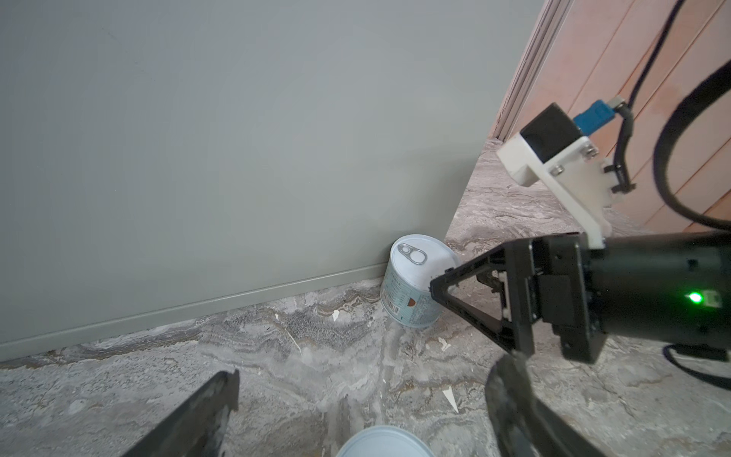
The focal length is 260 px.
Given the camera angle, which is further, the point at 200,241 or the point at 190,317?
the point at 190,317

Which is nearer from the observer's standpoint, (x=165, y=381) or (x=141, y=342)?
(x=165, y=381)

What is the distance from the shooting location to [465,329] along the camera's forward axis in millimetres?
286

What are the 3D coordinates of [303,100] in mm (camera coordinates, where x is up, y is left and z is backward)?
(83, 36, -170)

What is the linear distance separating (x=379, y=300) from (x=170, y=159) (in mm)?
232

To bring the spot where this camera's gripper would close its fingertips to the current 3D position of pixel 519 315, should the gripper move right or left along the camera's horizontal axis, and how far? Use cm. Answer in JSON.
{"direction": "right", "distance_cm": 9.6}

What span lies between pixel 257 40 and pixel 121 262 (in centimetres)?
18.4

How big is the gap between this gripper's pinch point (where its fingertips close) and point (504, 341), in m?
0.117

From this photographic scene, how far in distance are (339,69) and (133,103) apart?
119 mm

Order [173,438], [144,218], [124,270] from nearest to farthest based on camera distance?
1. [173,438]
2. [144,218]
3. [124,270]

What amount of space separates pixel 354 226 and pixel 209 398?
0.191 meters

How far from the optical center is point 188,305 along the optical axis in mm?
249

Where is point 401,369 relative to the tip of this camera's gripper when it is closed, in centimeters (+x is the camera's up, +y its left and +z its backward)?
(-7.1, -4.2, -15.4)

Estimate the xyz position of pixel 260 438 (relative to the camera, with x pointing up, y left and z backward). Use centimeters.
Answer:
(-14.8, 7.5, -19.9)

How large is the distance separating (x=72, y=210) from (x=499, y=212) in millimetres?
534

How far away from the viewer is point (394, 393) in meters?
0.232

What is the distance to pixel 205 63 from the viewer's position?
141mm

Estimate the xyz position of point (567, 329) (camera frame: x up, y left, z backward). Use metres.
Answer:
(-0.048, -0.115, -0.140)

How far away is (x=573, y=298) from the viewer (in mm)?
137

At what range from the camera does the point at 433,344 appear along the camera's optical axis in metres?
0.270

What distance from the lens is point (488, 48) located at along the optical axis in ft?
0.624

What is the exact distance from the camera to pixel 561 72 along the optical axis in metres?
0.633

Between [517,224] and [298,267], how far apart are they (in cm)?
38.6

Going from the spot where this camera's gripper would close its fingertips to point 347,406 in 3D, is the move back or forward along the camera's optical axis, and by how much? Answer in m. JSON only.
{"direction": "forward", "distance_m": 0.126}

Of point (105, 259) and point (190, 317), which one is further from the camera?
point (190, 317)

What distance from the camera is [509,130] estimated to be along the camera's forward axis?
0.763 meters

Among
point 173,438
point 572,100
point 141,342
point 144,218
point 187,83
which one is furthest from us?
point 572,100
